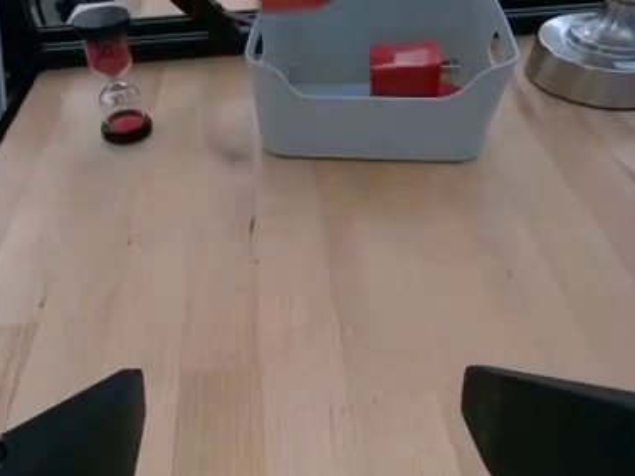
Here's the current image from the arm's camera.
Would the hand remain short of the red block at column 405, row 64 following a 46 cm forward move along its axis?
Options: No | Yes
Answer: No
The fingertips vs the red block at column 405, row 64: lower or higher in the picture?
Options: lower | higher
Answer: lower
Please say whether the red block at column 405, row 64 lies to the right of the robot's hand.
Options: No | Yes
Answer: Yes
